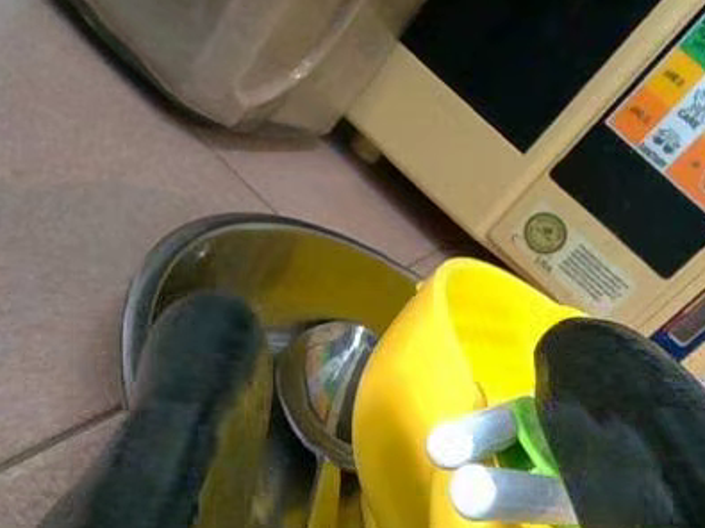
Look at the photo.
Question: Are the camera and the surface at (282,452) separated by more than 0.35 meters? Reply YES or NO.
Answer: NO

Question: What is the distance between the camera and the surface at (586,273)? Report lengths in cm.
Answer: about 32.7 centimeters

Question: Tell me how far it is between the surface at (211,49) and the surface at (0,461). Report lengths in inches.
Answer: about 6.8 inches

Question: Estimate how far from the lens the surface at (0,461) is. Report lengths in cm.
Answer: about 12.9 centimeters

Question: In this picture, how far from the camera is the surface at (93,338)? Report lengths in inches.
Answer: about 6.6 inches

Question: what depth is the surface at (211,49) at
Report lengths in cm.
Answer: about 26.1 centimeters

